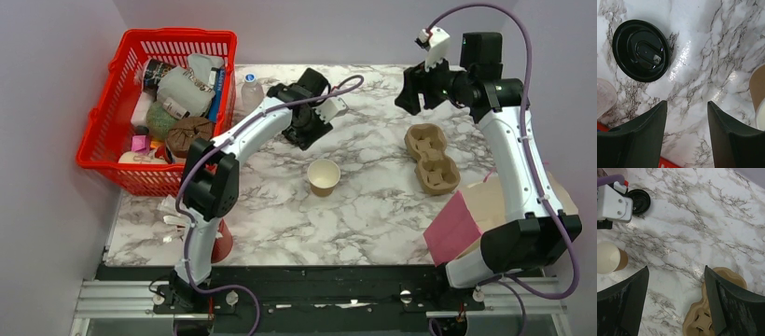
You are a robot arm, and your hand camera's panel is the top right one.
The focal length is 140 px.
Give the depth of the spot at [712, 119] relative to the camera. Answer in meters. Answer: About 0.106 metres.
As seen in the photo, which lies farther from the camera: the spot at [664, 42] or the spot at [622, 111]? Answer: That would be the spot at [622, 111].
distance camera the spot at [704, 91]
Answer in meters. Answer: The camera is 0.236 metres from the spot at [704, 91].
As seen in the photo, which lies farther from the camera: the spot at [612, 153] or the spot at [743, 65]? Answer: Probably the spot at [743, 65].
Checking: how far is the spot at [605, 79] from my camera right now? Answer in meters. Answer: It's roughly 0.267 metres from the lens.
